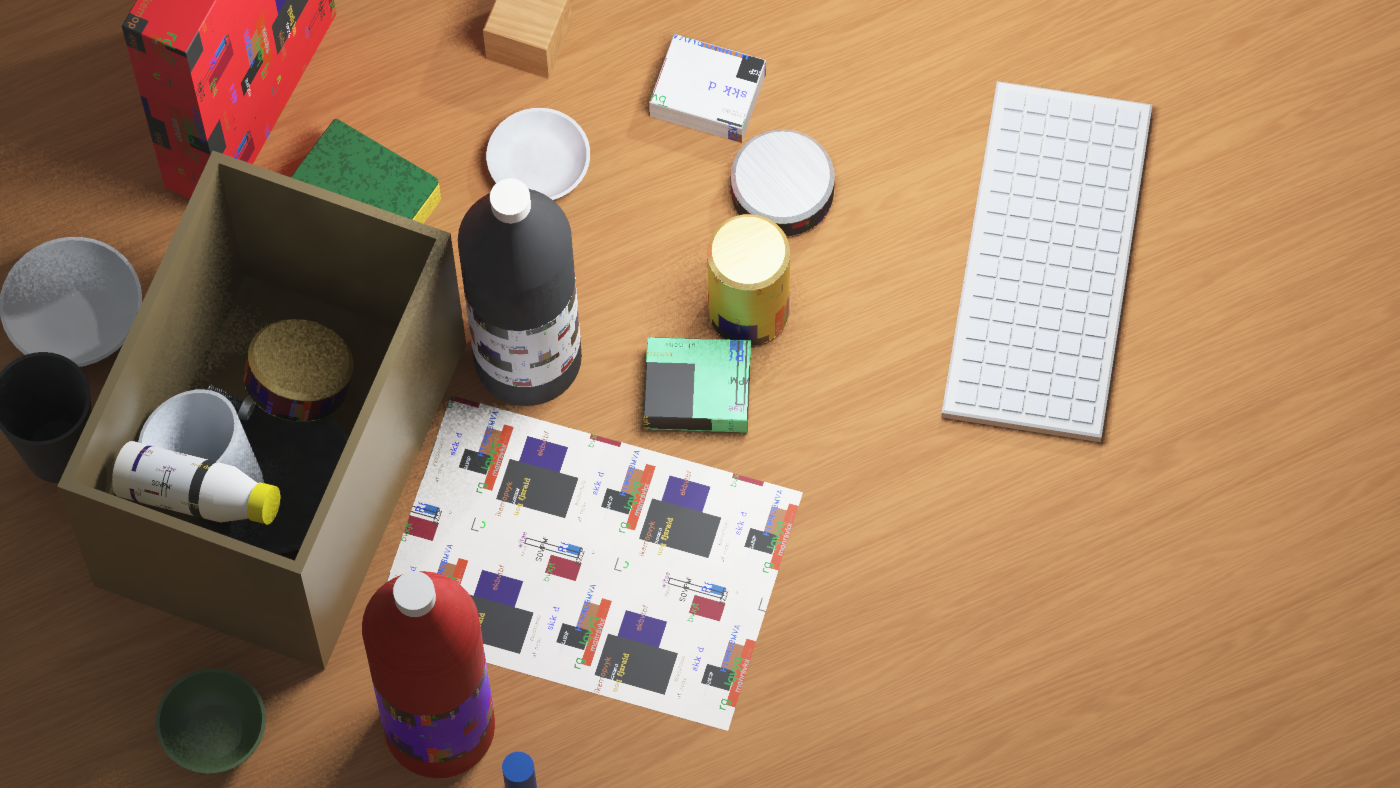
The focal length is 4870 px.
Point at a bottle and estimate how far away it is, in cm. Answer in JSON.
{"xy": [191, 485], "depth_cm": 372.9}
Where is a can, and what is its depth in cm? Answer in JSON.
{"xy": [748, 279], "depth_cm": 385.4}
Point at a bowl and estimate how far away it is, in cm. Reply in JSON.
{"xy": [539, 151], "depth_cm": 402.8}
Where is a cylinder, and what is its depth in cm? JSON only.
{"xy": [519, 771], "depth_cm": 376.8}
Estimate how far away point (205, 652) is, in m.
3.869
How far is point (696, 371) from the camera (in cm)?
392.7
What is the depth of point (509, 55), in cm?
404.2
